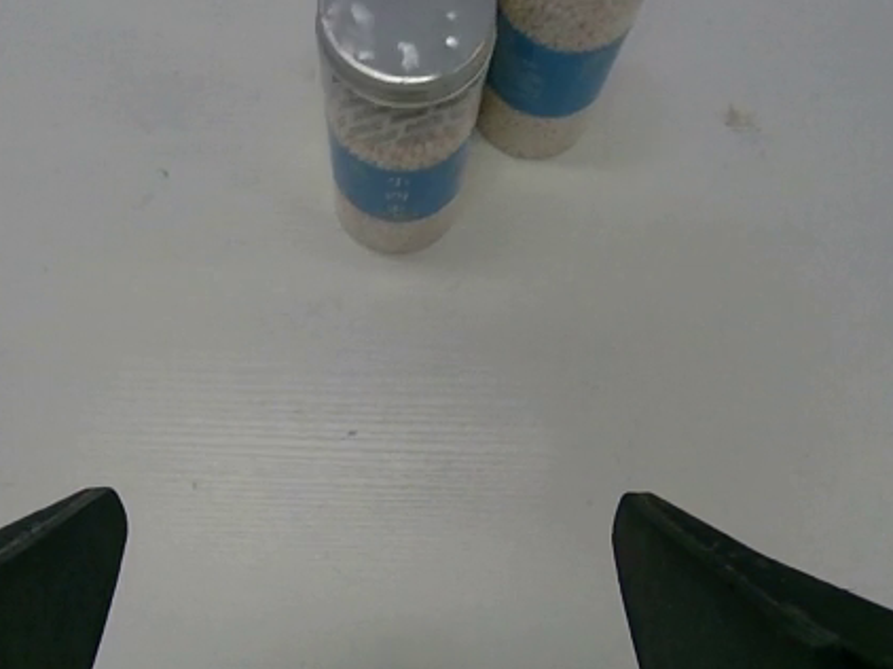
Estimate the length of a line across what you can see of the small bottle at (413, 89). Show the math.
Actual size ≈ 5.2 cm
Endpoints: (324, 89), (481, 89)
Apparent size = 481 - 324 = 157 px
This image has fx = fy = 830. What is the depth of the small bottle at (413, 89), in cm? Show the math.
Distance = focal length * actual size / apparent size = 830 * 5.2 / 157 = 27.5 cm
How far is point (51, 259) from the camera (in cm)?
38.8
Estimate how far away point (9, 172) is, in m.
0.396
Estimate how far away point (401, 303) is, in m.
0.389
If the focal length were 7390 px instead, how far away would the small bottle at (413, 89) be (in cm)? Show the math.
Distance = focal length * actual size / apparent size = 7390 * 5.2 / 157 = 244.8 cm
